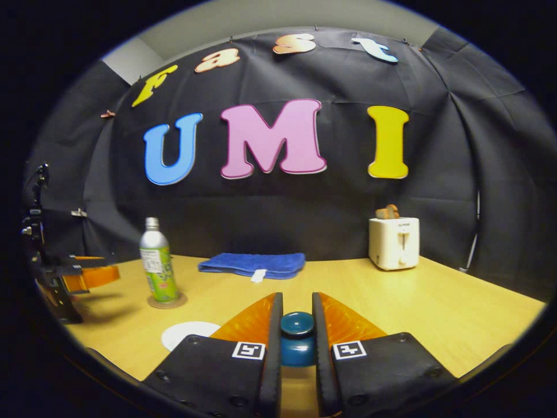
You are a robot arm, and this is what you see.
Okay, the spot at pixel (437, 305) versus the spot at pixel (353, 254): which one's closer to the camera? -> The spot at pixel (437, 305), I think.
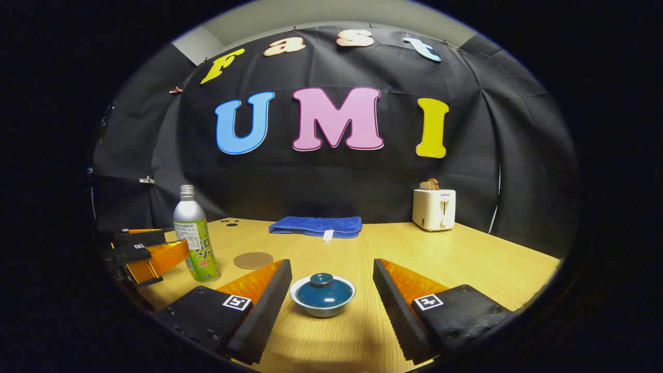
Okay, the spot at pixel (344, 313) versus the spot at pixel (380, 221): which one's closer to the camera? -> The spot at pixel (344, 313), I think.
